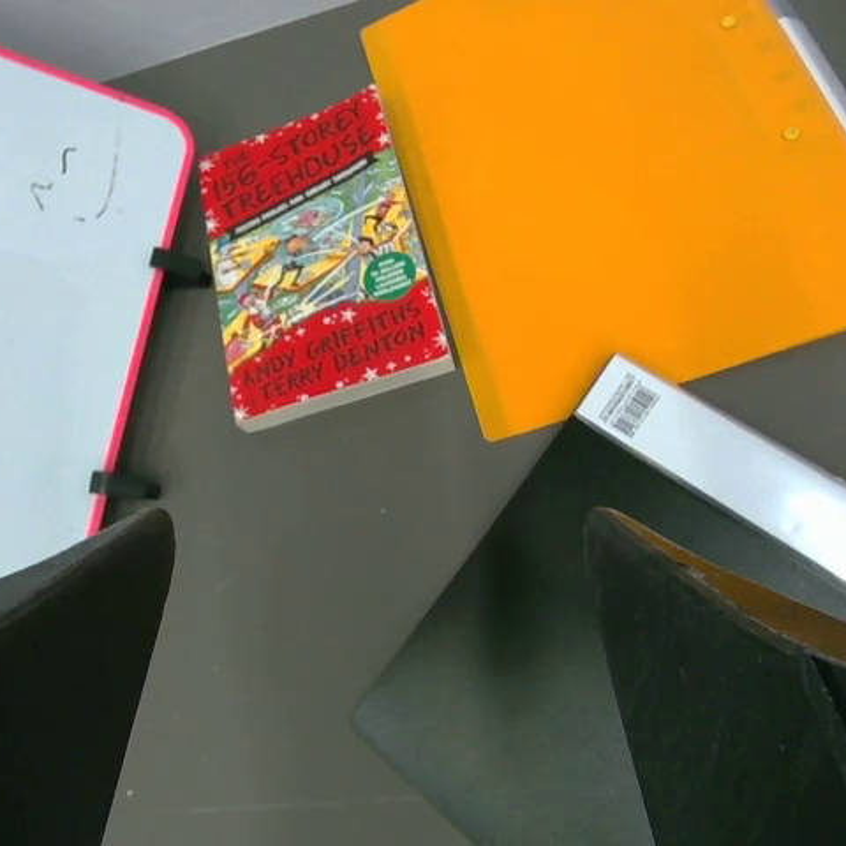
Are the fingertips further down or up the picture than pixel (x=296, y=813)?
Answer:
Up
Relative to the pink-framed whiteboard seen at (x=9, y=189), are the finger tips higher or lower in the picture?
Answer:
Lower
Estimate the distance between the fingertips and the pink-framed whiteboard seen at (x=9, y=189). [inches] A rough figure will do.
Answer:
Approximately 15 in
